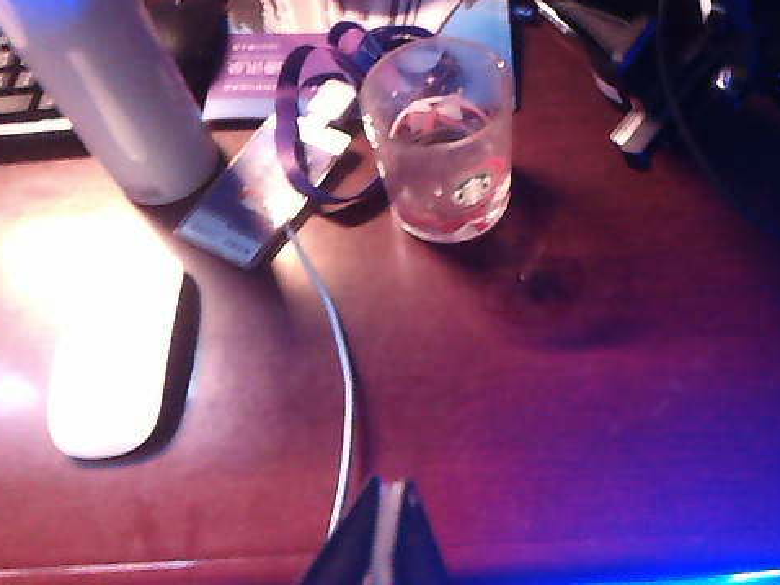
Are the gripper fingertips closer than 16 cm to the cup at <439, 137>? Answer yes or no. no
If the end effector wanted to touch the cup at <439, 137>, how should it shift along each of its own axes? left: 0.4 cm; down: 7.5 cm; forward: 27.5 cm
